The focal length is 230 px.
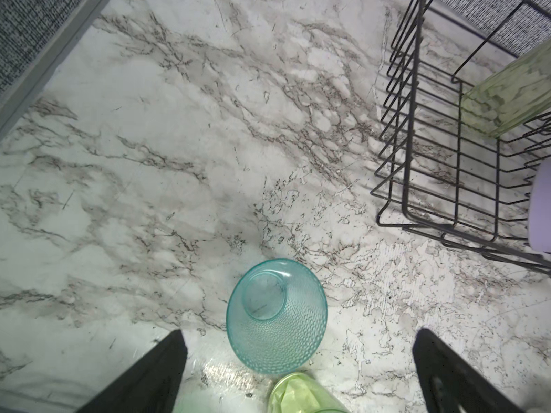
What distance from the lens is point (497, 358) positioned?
29.8 cm

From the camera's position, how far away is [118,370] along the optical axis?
0.233 meters

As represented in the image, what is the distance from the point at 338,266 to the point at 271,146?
168 millimetres

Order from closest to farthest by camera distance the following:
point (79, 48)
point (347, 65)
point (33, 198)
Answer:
1. point (33, 198)
2. point (79, 48)
3. point (347, 65)

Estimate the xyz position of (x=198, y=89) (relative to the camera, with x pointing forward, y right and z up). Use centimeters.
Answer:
(30.1, -9.4, 13.5)

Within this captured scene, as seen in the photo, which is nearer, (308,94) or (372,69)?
(308,94)

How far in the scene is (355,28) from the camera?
1.200 ft

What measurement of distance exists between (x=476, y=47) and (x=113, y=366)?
714mm

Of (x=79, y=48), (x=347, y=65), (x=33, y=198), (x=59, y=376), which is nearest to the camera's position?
(x=59, y=376)

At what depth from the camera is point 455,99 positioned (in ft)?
1.239

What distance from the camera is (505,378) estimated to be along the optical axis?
0.967ft

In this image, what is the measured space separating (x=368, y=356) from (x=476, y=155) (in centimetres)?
35.4

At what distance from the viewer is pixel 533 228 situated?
0.192 metres

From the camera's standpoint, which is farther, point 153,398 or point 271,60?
point 271,60

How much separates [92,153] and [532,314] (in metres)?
0.639

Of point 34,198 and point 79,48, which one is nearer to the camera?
point 34,198

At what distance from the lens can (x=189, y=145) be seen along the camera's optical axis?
286 millimetres

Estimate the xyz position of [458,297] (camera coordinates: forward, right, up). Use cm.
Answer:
(30.7, 26.6, -12.3)

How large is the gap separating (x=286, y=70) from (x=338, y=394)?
394 mm

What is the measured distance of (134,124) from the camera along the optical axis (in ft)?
0.919

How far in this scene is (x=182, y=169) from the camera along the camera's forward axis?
27.9cm

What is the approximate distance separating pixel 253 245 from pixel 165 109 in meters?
0.183

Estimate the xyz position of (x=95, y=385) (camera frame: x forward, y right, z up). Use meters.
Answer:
(0.228, -0.166, -0.155)
